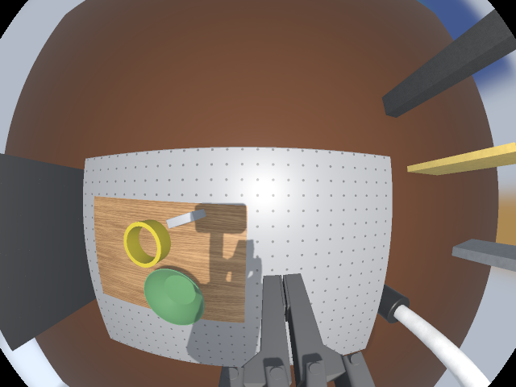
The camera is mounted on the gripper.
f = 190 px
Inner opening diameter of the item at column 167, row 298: 132 mm
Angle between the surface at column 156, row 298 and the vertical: 35°
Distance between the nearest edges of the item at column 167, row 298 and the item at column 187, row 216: 85 mm
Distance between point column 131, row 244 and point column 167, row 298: 145 mm
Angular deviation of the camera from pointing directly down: 3°
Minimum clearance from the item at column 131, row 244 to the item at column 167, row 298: 10 mm
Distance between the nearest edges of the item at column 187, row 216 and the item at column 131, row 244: 45 mm
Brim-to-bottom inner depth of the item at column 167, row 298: 42 mm
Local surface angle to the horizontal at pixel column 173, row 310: 51°
